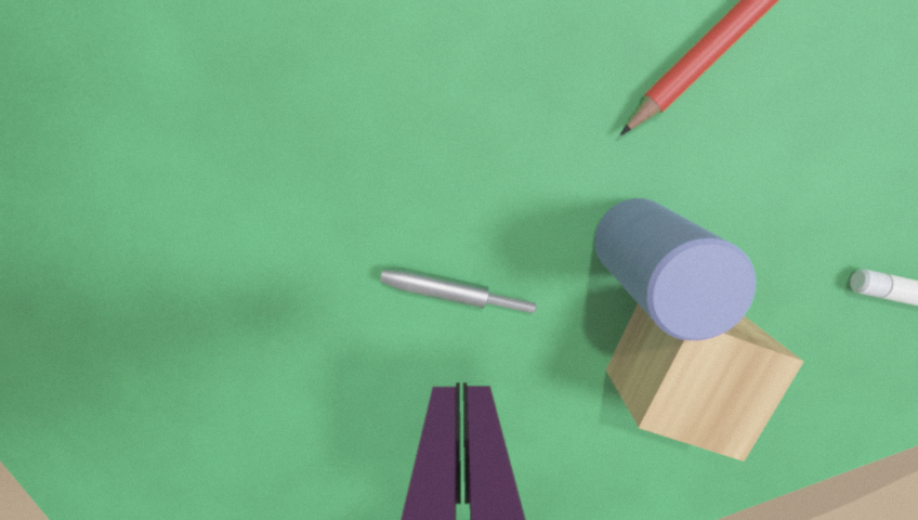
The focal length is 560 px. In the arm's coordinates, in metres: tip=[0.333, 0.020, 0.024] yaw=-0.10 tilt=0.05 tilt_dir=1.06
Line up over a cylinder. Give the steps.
Cylinder: at (676, 269)
Where the gripper would land: (456, 299)
Gap right in the image ≈ 0.054 m
Gap up in the image ≈ 0.024 m
Image right, in the arm's axes = (cos(yaw), sin(yaw)) = (cos(-0.10), sin(-0.10)) = (0.995, -0.100)
Image up, in the arm's axes = (-sin(yaw), cos(yaw)) = (0.100, 0.995)
Move = gap right × image right + gap up × image up = 0.054 × (0.995, -0.100) + 0.024 × (0.100, 0.995) = (0.056, 0.018) m
Target = tip + move = (0.333, 0.020) + (0.056, 0.018) = (0.389, 0.038) m
Length of the move = √(0.056² + 0.018²) = 0.059 m
Lined up before moving (within 0.02 m)? 0.059 ≥ 0.02, so no
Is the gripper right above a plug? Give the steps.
Plug: at (449, 289)
Where the gripper would land: (456, 299)
Gap right in the image ≈ -0.002 m
Gap up in the image ≈ 0.004 m
Image right, in the arm's axes = (cos(yaw), sin(yaw)) = (cos(-0.10), sin(-0.10)) = (0.995, -0.100)
Image up, in the arm's axes = (-sin(yaw), cos(yaw)) = (0.100, 0.995)
Move = gap right × image right + gap up × image up = -0.002 × (0.995, -0.100) + 0.004 × (0.100, 0.995) = (-0.002, 0.004) m
Target = tip + move = (0.333, 0.020) + (-0.002, 0.004) = (0.331, 0.024) m
Length of the move = √((-0.002)² + 0.004²) = 0.004 m
Lined up (within 0.02 m)? 0.004 < 0.02, so yes
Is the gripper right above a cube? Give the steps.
Cube: at (702, 382)
Where the gripper would land: (456, 299)
Gap right in the image ≈ 0.073 m
Gap up in the image ≈ -0.018 m
Image right, in the arm's axes = (cos(yaw), sin(yaw)) = (cos(-0.10), sin(-0.10)) = (0.995, -0.100)
Image up, in the arm's axes = (-sin(yaw), cos(yaw)) = (0.100, 0.995)
Move = gap right × image right + gap up × image up = 0.073 × (0.995, -0.100) + (-0.018) × (0.100, 0.995) = (0.071, -0.025) m
Target = tip + move = (0.333, 0.020) + (0.071, -0.025) = (0.404, -0.005) m
Length of the move = √(0.071² + (-0.025)²) = 0.075 m
Lined up (within 0.02 m)? 0.075 ≥ 0.02, so no
